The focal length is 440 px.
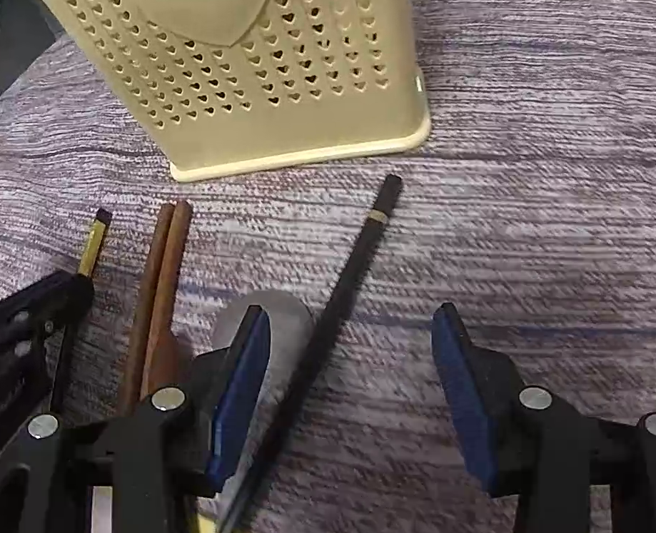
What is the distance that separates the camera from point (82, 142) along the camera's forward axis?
262mm

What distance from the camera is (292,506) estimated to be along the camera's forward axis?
0.130 meters

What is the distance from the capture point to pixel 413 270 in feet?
0.523

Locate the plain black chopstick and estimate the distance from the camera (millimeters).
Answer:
(350, 270), 163 millimeters

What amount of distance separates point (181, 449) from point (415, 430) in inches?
3.26

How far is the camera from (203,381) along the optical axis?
8.9 cm

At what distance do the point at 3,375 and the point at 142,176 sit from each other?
14.6 cm

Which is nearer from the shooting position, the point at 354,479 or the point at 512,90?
the point at 354,479

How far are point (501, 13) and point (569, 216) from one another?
0.150 meters

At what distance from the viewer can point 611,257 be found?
137 mm

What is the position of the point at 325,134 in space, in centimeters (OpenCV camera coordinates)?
(-0.1, -5.7, 18.5)

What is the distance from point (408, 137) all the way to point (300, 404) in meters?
0.120

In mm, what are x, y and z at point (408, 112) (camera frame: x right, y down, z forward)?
(34, -64, 173)

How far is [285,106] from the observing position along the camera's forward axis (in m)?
0.170

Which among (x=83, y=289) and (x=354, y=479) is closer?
(x=354, y=479)

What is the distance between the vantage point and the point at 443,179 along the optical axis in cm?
17.4

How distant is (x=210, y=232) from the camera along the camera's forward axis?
19.4 cm

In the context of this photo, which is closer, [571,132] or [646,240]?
[646,240]
